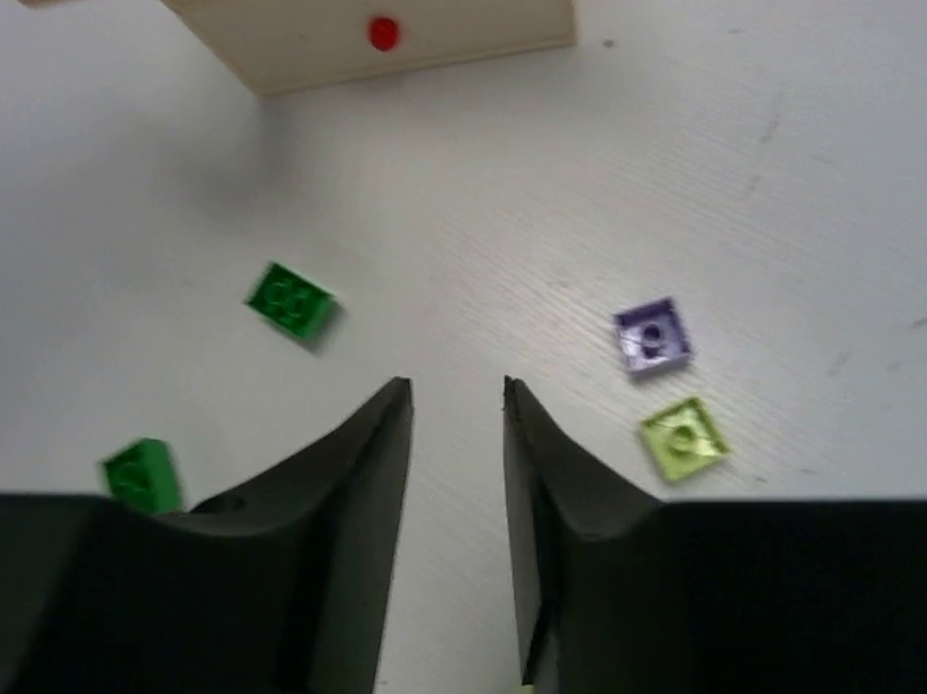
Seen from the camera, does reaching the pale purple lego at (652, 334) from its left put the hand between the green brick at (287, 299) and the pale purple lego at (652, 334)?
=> Yes.
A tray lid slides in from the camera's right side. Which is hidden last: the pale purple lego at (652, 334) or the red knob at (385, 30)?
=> The red knob.
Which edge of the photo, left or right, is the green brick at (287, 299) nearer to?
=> Left.
